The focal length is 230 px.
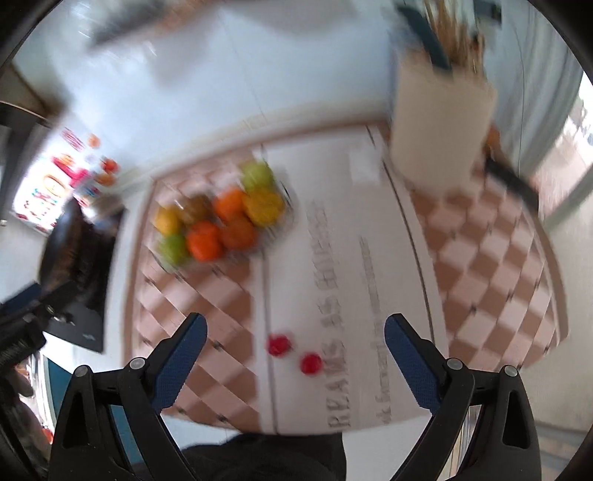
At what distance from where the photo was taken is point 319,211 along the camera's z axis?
0.357m

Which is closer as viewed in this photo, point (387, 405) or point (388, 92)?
point (387, 405)

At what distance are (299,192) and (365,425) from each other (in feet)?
1.223

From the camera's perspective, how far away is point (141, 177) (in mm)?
503

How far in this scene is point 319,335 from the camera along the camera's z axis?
0.287m

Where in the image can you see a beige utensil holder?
(441, 122)

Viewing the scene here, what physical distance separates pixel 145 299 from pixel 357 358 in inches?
15.54

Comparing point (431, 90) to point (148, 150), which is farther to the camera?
point (148, 150)

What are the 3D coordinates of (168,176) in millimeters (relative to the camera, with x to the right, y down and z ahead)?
(-322, -191, 499)

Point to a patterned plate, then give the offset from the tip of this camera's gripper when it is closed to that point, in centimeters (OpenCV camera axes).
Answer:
[285,218], offset (-1.5, -8.6, 21.2)

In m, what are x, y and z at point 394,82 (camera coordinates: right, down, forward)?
(0.204, -0.348, 0.343)

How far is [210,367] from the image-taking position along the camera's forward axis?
30.0cm

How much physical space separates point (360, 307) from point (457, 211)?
22.8 cm

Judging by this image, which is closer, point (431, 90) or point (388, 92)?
point (431, 90)

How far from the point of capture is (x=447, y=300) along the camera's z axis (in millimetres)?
261

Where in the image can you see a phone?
(513, 185)

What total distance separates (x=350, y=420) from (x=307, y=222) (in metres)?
0.298

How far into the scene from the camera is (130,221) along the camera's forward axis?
1.570ft

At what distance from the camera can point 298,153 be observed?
0.418 meters

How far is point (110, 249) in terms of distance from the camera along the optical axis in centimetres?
46.2
